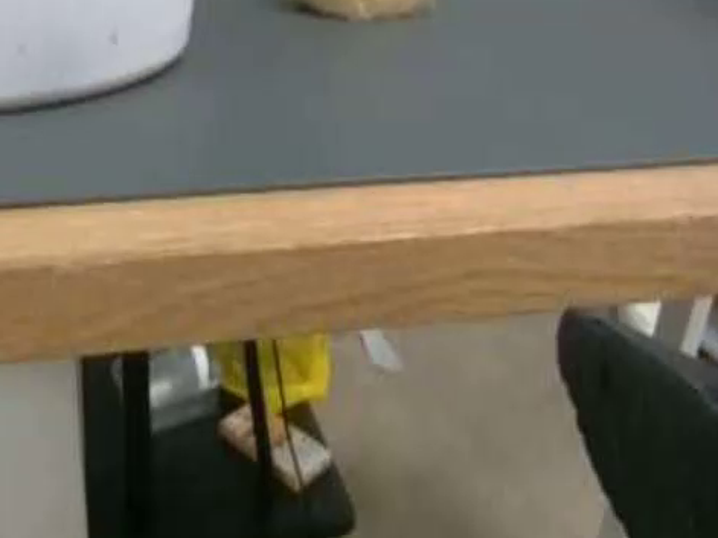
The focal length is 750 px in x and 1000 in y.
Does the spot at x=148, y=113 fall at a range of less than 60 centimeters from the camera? Yes.
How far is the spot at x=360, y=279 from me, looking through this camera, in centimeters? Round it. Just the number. 23
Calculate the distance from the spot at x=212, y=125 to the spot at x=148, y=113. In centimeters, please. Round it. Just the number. 3
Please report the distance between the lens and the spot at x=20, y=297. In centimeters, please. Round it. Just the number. 20
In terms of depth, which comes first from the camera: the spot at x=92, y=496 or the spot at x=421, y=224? spot at x=421, y=224
